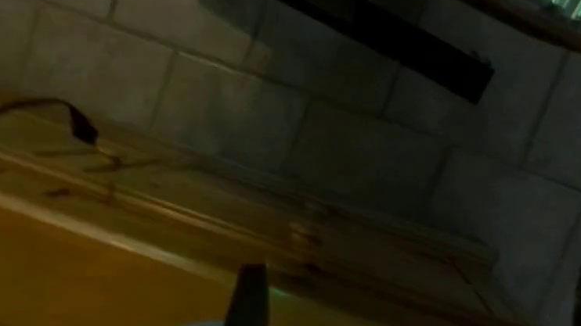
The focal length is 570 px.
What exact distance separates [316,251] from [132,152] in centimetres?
43.6

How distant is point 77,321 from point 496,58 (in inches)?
39.30

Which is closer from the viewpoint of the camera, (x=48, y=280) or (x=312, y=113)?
(x=48, y=280)

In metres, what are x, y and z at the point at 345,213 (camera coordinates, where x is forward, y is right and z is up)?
(1.071, 0.104, -0.096)

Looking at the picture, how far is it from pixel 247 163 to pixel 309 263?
63.1 cm

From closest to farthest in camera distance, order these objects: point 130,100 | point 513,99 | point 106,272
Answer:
point 106,272 → point 513,99 → point 130,100

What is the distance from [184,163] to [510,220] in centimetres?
66.6

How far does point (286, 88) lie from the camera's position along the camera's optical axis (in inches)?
47.75

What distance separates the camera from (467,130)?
116.5cm

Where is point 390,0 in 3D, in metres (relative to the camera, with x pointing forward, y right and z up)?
(1.177, 0.201, 0.325)

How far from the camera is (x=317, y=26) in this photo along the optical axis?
3.934 feet

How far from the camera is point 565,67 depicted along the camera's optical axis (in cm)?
113.5

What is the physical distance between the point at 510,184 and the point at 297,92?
478 mm

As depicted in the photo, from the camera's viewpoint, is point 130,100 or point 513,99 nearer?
point 513,99

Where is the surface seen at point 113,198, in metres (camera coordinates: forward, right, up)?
(0.645, -0.195, -0.040)

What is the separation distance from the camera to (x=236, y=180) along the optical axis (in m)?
1.042

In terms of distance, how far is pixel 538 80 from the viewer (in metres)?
1.143

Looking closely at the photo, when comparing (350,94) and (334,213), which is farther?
(350,94)

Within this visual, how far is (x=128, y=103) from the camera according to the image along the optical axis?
126.0cm

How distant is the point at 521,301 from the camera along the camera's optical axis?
46.16 inches

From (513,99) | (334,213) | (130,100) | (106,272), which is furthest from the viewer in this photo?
(130,100)

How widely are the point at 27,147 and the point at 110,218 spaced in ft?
1.392

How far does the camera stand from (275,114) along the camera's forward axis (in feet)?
3.997
